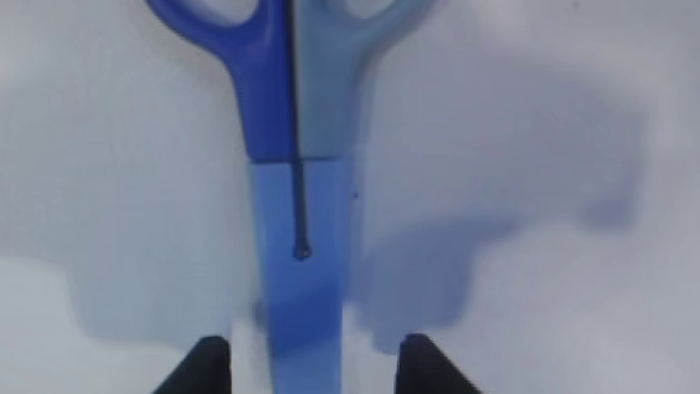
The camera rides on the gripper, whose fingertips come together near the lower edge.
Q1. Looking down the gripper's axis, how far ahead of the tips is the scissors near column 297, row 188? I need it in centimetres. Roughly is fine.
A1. 1 cm.

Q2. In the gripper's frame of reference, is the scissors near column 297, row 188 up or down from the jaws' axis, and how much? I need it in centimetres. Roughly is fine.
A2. Up: 4 cm.

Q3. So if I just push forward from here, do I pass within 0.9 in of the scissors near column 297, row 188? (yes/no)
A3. No.

